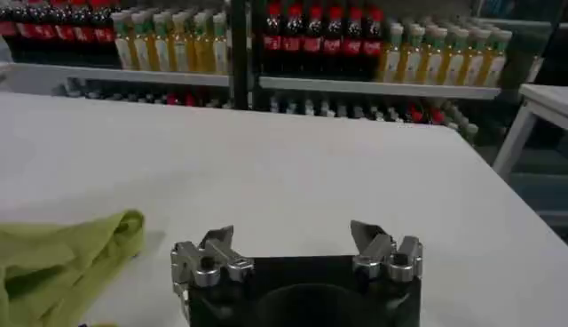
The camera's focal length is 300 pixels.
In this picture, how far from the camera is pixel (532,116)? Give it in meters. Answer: about 0.918m
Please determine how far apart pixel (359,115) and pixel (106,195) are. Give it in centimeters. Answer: about 102.6cm
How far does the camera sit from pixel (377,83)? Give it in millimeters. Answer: about 1072mm
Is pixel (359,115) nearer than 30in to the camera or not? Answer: no
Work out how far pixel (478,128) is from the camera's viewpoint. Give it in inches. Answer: about 47.4in
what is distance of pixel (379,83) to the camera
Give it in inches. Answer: about 42.2in
